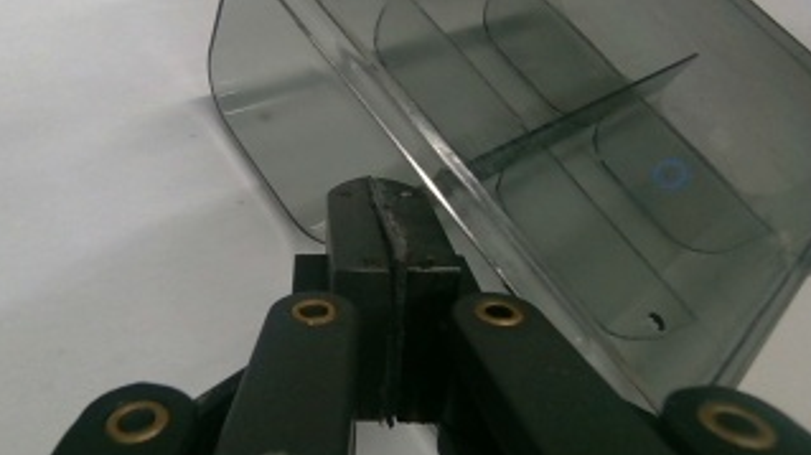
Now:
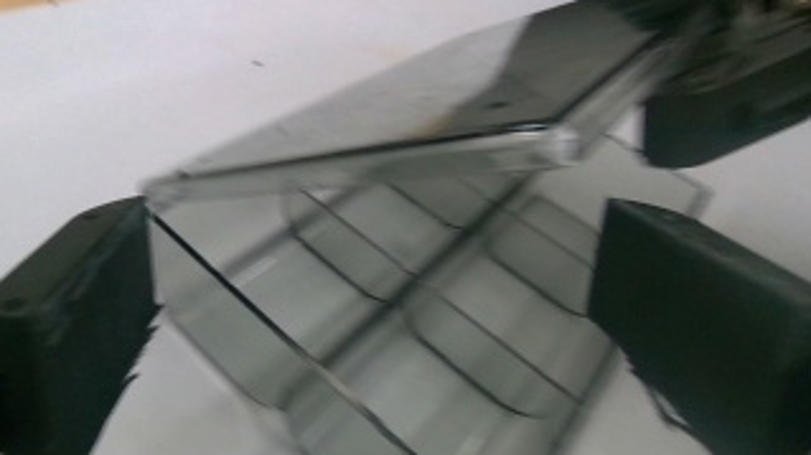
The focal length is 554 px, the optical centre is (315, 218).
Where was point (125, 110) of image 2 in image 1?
out of view
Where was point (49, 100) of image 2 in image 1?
out of view
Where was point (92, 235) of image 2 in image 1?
on the gripper
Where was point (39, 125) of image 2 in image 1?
out of view
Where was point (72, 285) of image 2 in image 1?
on the gripper
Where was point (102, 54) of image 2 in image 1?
out of view
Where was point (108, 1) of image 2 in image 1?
out of view
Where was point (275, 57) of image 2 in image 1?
out of view
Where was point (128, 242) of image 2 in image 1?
on the gripper
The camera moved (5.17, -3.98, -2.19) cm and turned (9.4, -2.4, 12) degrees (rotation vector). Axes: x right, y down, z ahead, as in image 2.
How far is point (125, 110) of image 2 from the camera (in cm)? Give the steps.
Match in image 1: out of view, so can't triangulate
Estimated depth ≈ 26.2 cm
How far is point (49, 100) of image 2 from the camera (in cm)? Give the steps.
Match in image 1: out of view, so can't triangulate
Estimated depth ≈ 25.6 cm
